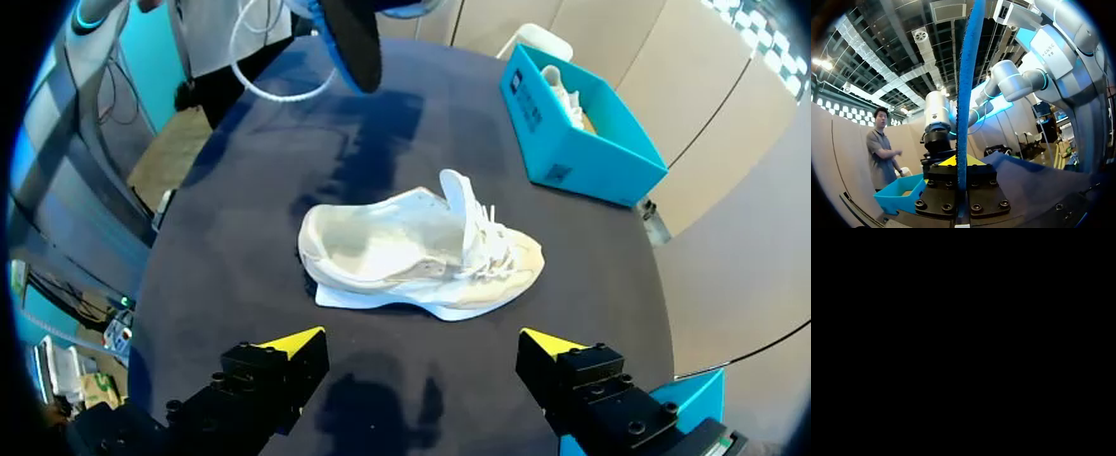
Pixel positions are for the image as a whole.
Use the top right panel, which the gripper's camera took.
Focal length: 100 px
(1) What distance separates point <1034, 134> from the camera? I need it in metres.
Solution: approximately 2.08 metres
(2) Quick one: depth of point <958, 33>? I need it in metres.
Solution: approximately 3.19 metres
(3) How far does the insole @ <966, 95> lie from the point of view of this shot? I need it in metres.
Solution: approximately 0.06 metres
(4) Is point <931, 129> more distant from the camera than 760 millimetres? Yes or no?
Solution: no
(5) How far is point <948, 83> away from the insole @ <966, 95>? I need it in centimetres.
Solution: approximately 690 centimetres
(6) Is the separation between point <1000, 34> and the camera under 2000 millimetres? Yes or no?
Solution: no
